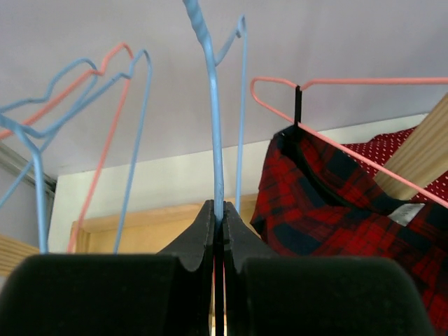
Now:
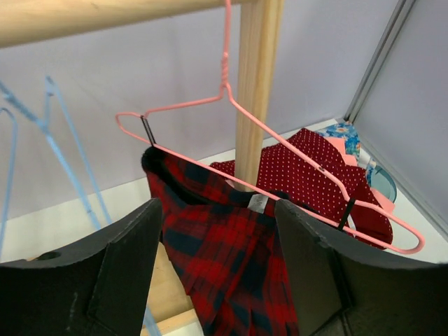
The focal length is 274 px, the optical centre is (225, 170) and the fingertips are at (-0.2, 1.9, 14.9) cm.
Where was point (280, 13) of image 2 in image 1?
out of view
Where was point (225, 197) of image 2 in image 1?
[365, 200]
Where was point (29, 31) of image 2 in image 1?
out of view
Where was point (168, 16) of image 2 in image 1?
out of view
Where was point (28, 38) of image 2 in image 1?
out of view
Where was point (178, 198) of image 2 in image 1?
[317, 195]
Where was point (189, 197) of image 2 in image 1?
[326, 194]
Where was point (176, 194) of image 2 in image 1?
[315, 191]
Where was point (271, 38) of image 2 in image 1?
out of view
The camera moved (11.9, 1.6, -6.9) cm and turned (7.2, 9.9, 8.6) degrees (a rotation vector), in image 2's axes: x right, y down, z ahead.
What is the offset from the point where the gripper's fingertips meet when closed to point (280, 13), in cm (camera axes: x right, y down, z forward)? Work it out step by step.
In image 1: out of view, so can't triangulate
Estimated depth ≈ 20.9 cm
Right of the camera ≈ 4.3 cm
Down from the camera ≈ -12.1 cm
Offset = (right, down, depth) - fingertips = (4.3, -12.1, 20.9) - (-0.2, 1.9, 14.9) = (4.5, -14.0, 6.0) cm
Between the fingers? no
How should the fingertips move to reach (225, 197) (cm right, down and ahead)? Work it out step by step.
In image 1: (365, 200)
Lens distortion: small
Corrected for the turn = (365, 200) rotated by (-7.2, -9.9, -8.6) degrees = (317, 215)
Shift in x = 317 - 225 = 92 px
Pixels from centre = 317 - 225 = 92 px
Depth = (focal length × move right - pixels from centre × move ahead) / shift = (274 × 11.9 - 92 × (-6.9)) / 92 = (3260.6 - (-634.8)) / 92 = 3895.4 / 92 = 42.3 cm
Right of the camera = (x - centre x) × depth / focal length = (225 - 225) × 42.3 / 274 = 0.0 cm
Down from the camera = (y - centre y) × depth / focal length = (197 - 170) × 42.3 / 274 = 4.2 cm
Offset = (right, down, depth) - fingertips = (0.0, 4.2, 42.3) - (-0.2, 1.9, 14.9) = (0.2, 2.3, 27.4) cm
Between the fingers? no
